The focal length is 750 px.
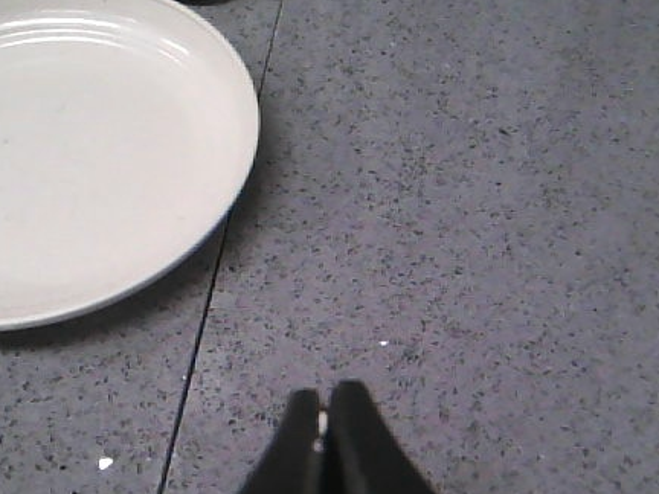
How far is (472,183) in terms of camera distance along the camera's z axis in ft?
1.146

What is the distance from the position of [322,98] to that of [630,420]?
0.203 m

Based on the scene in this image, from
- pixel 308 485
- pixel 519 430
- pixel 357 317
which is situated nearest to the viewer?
pixel 308 485

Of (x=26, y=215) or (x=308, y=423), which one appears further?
(x=26, y=215)

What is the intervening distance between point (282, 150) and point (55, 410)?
6.03 inches

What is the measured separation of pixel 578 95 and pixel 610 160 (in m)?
0.045

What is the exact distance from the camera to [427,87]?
0.385 m

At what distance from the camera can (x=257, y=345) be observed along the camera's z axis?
295mm

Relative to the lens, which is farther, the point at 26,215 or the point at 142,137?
the point at 142,137

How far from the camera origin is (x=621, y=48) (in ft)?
1.350

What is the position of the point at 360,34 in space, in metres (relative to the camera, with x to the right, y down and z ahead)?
(0.017, -0.115, 0.406)

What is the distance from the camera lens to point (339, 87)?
38.1cm

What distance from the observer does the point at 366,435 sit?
9.6cm

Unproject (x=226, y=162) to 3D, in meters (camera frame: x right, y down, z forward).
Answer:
(-0.045, -0.037, 0.327)

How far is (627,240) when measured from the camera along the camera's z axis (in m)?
0.336

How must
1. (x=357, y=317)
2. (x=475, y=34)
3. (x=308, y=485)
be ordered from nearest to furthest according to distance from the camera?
1. (x=308, y=485)
2. (x=357, y=317)
3. (x=475, y=34)

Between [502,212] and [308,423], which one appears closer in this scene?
[308,423]

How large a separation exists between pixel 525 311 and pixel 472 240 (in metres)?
0.040

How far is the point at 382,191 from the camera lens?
13.53 inches

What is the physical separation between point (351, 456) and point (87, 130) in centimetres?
29.7

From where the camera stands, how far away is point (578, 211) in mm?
343

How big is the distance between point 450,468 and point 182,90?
0.214m

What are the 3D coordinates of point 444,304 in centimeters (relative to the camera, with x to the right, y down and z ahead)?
(4.8, 2.4, 31.1)
